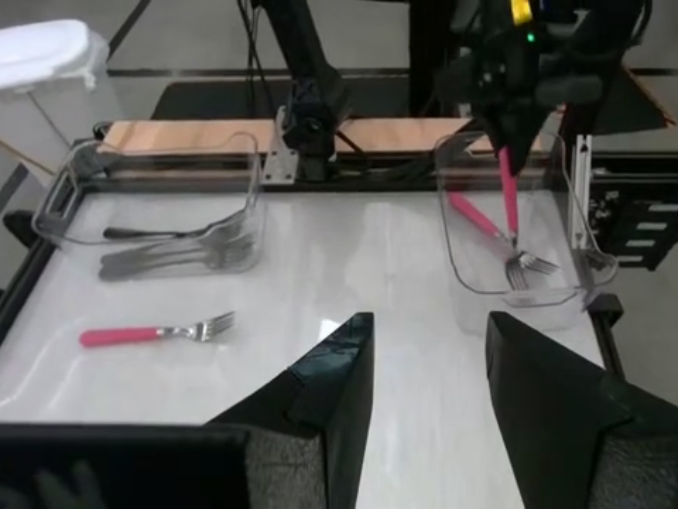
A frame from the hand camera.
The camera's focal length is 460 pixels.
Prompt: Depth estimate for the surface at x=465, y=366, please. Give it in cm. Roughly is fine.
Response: Approx. 51 cm

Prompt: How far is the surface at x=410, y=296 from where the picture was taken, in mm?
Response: Approx. 574 mm

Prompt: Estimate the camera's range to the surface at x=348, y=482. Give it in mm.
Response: Approx. 76 mm

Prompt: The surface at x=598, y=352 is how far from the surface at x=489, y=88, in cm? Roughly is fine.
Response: Approx. 32 cm

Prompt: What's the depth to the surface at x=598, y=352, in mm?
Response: Approx. 495 mm

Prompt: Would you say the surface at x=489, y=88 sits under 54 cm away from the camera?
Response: Yep

